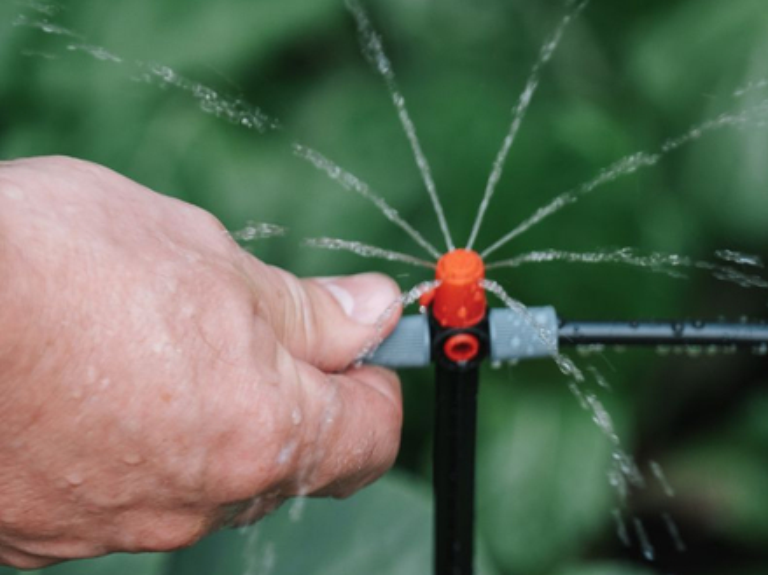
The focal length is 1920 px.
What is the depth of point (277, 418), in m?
0.441
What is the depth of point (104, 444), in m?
0.429
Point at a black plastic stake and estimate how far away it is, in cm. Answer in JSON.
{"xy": [455, 495], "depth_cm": 48.5}
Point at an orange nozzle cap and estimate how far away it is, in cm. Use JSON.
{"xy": [459, 289], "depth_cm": 45.6}
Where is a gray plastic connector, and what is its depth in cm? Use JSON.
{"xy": [501, 338], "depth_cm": 46.6}
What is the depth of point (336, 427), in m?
0.457
